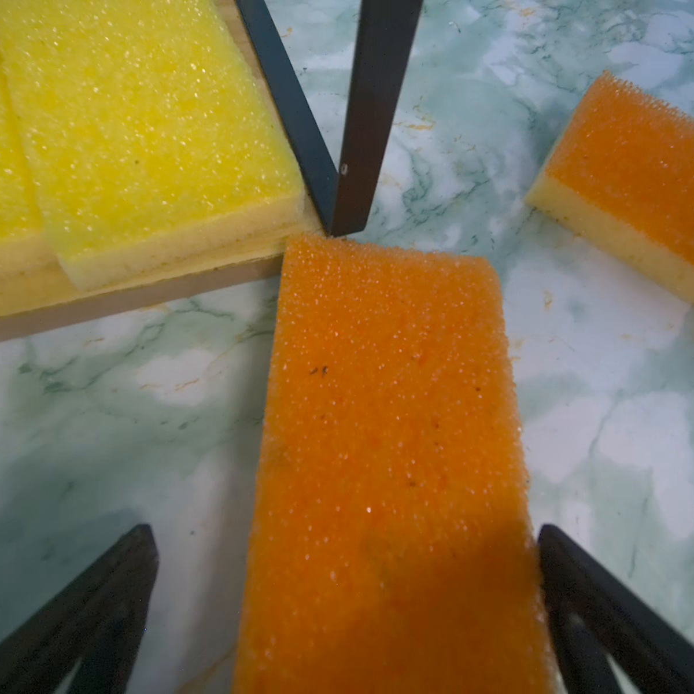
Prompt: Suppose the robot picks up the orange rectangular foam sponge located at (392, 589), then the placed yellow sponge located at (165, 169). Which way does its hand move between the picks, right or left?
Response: left

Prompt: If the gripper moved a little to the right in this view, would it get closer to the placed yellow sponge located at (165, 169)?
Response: no

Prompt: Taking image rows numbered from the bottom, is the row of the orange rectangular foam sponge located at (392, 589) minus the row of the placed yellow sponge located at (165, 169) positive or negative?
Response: negative

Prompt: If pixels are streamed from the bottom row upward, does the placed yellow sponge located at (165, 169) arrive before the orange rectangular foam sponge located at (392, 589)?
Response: no

